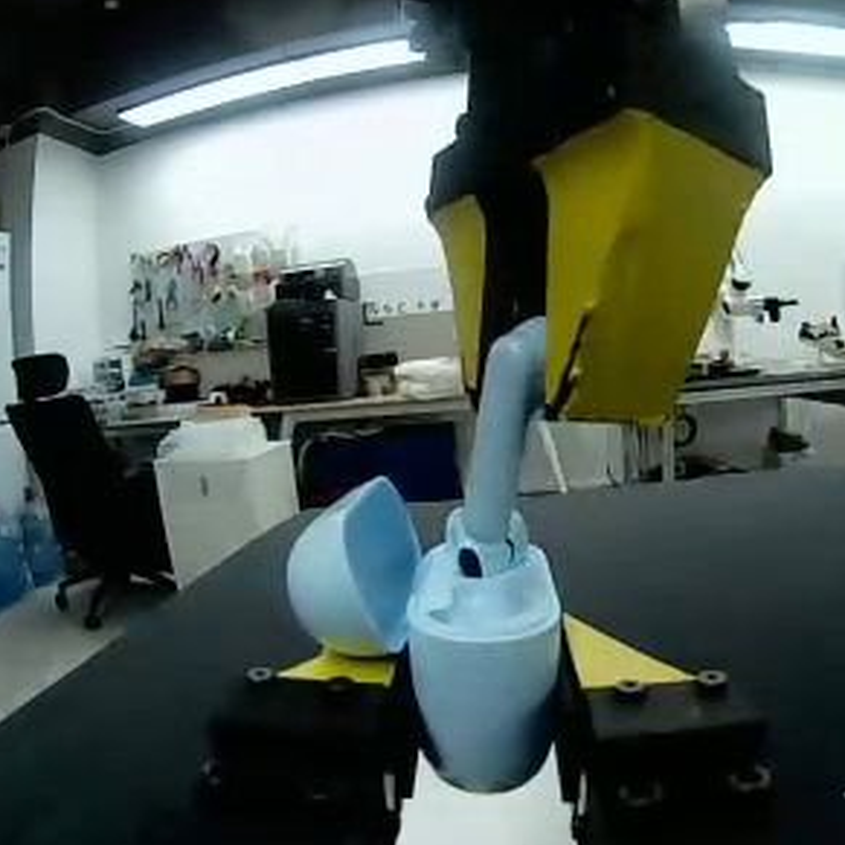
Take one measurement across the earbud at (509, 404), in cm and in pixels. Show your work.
Real size ≈ 3.3 cm
Endpoints: (485, 544), (523, 324)
Apparent size = sqrt((523 - 485)^2 + (544 - 324)^2) = 223 px
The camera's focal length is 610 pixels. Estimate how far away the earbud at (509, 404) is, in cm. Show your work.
Distance = focal length * real size / apparent size = 610 * 3.3 / 223 = 9.0 cm
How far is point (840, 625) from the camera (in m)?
0.30
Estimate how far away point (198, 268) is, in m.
3.25
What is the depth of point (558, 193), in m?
0.07
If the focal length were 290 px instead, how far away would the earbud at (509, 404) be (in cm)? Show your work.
Distance = focal length * real size / apparent size = 290 * 3.3 / 223 = 4.3 cm
